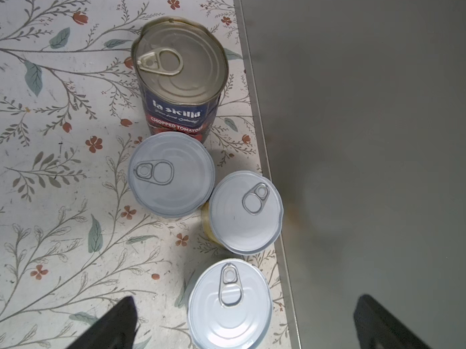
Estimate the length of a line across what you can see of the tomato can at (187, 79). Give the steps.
True size ~ 6.8 cm
Edge pixels: (136, 70), (225, 86)
Size in pixels = sqrt((225 - 136)**2 + (86 - 70)**2) = 90 px
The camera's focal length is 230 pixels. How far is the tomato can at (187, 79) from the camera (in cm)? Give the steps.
Depth = focal length * true size / size in pixels = 230 * 6.8 / 90 = 17.4 cm
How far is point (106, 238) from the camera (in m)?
0.230
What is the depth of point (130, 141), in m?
0.256
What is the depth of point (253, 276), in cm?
20.4
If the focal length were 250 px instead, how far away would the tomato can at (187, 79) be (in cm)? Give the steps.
Depth = focal length * true size / size in pixels = 250 * 6.8 / 90 = 18.9 cm
